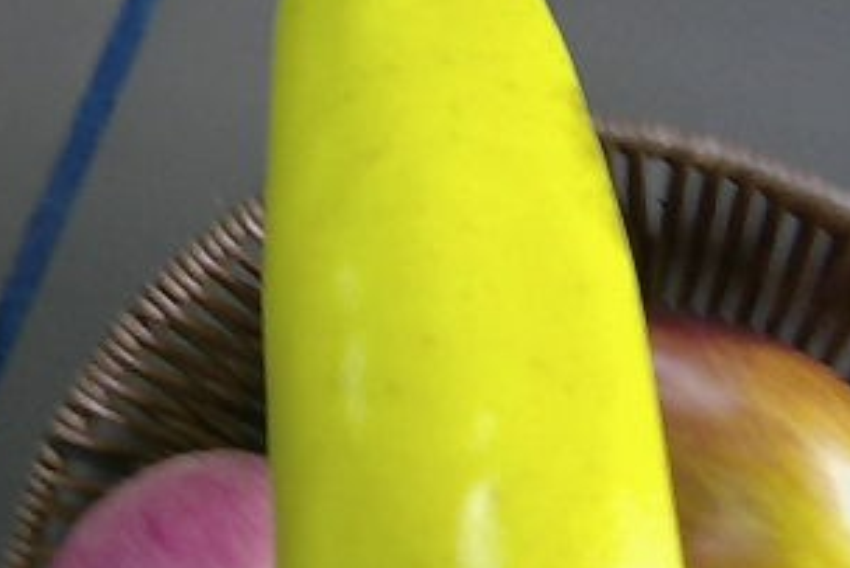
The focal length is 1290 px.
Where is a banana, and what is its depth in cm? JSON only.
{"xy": [479, 555], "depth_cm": 10.4}
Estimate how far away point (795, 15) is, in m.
0.301
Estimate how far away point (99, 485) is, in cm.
28.8
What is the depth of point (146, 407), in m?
0.290
